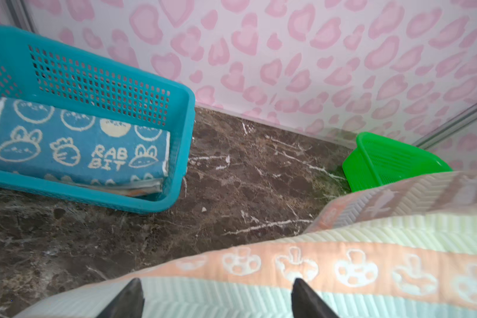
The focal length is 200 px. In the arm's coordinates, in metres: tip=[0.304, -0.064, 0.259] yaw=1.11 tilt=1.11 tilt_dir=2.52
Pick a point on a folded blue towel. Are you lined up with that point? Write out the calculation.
Folded blue towel: pixel (78, 143)
Where the gripper would land if lowered straight down: (159, 315)
Error right in the picture ≈ -0.172 m
Error up in the picture ≈ 0.222 m
Picture right, in the arm's axes = (cos(yaw), sin(yaw)) = (cos(1.11), sin(1.11)) = (0.445, 0.896)
Picture up, in the arm's axes = (-sin(yaw), cos(yaw)) = (-0.896, 0.445)
Move = error right · picture right + error up · picture up = -0.172 · (0.445, 0.896) + 0.222 · (-0.896, 0.445) = (-0.275, -0.055) m
Target = tip + move = (0.304, -0.064) + (-0.275, -0.055) = (0.029, -0.119) m
Distance to move = √((-0.275)² + (-0.055)²) = 0.280 m
Lined up (within 0.02 m)? 0.280 ≥ 0.02, so no
